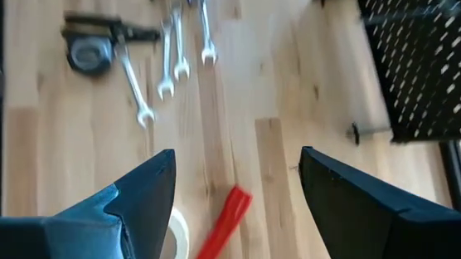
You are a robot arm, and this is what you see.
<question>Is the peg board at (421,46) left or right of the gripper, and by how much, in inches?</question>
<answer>10.6 inches to the right.</answer>
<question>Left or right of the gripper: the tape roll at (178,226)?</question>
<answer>Left.</answer>
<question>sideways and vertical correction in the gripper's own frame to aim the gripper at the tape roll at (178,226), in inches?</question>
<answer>2.5 inches to the left / 9.1 inches down.</answer>
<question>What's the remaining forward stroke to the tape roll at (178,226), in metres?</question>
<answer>0.209 metres.</answer>
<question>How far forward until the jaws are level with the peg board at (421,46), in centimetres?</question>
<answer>27.7 centimetres.</answer>
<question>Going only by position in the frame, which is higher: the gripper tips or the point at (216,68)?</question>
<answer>The point at (216,68).</answer>
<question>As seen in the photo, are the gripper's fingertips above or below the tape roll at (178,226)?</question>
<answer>Above.</answer>
